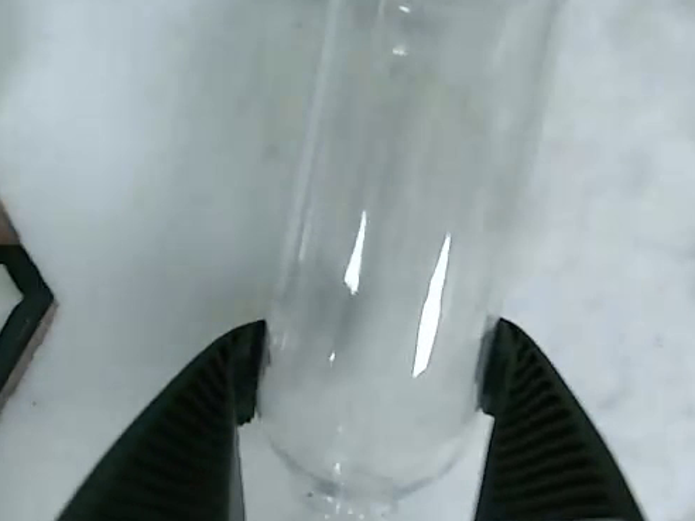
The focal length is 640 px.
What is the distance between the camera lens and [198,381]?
113 mm

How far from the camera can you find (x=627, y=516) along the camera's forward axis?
0.08 meters

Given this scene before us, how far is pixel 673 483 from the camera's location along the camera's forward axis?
15.3cm

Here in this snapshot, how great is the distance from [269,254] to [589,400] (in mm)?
86

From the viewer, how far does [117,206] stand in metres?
0.16

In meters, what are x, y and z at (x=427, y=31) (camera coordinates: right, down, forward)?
(0.018, -0.052, 0.146)

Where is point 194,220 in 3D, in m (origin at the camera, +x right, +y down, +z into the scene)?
(-0.037, -0.009, 0.155)

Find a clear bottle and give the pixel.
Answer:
(413,150)

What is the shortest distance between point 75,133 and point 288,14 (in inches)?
2.27

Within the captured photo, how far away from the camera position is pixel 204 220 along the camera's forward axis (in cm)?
15.5

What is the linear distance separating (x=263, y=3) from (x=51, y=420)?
0.370ft

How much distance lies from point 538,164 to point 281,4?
7.1 cm

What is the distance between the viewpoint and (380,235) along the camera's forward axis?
149 millimetres

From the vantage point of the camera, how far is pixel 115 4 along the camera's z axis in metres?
0.15

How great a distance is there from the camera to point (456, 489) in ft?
0.54
